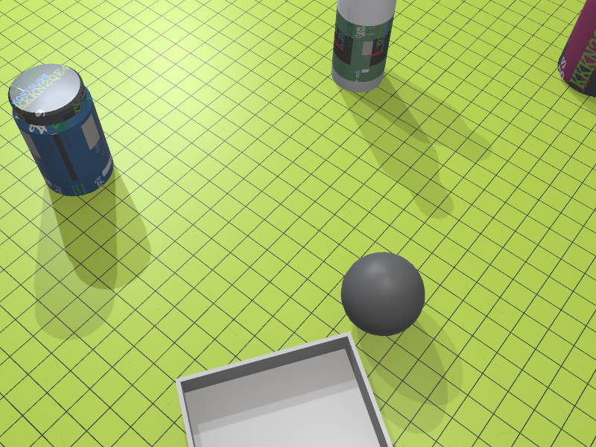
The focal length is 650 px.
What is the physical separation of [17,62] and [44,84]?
20.6cm

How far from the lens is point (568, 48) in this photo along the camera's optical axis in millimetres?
679

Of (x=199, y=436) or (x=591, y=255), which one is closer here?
(x=199, y=436)

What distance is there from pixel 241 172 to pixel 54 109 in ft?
0.598

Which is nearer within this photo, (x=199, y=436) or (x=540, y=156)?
(x=199, y=436)

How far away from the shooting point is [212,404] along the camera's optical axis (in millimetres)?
497

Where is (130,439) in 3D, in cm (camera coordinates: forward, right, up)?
(48.3, -12.5, -16.1)

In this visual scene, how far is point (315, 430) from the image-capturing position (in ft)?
1.599

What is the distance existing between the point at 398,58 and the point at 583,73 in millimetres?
192

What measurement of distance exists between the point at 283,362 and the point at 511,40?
0.467 metres

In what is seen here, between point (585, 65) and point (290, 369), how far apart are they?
435 millimetres

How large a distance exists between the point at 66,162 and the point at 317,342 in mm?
265

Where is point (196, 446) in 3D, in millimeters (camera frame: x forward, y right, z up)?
(479, -75, -165)

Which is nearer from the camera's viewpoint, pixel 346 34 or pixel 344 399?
pixel 344 399

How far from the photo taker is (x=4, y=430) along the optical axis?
0.485m

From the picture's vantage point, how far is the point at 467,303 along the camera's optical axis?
0.552m

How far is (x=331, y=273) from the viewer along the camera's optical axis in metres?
0.566

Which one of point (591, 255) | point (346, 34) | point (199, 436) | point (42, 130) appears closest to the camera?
point (199, 436)

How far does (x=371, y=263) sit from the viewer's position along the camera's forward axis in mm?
500

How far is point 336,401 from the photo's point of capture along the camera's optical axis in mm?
500

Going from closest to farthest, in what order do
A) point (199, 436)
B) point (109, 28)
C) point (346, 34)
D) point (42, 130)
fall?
point (199, 436) → point (42, 130) → point (346, 34) → point (109, 28)

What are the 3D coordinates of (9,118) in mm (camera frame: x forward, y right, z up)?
(657, -293, 107)

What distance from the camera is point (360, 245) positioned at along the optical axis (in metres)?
0.582
